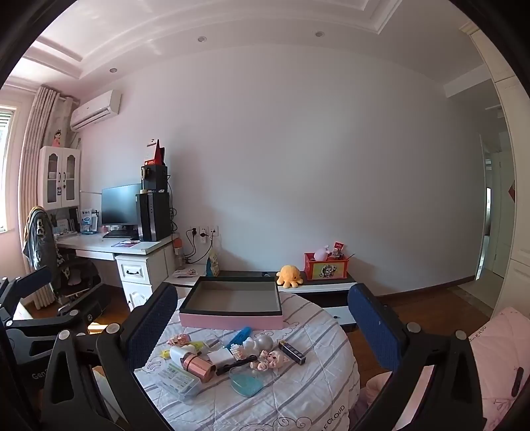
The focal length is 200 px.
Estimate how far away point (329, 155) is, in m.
1.588
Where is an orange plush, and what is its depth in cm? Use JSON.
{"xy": [290, 277], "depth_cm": 142.3}
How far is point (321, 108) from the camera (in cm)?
152.7
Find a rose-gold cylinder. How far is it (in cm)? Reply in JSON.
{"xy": [195, 365], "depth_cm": 31.2}
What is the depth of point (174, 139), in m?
1.608
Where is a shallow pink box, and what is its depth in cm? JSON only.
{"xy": [219, 303], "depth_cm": 62.8}
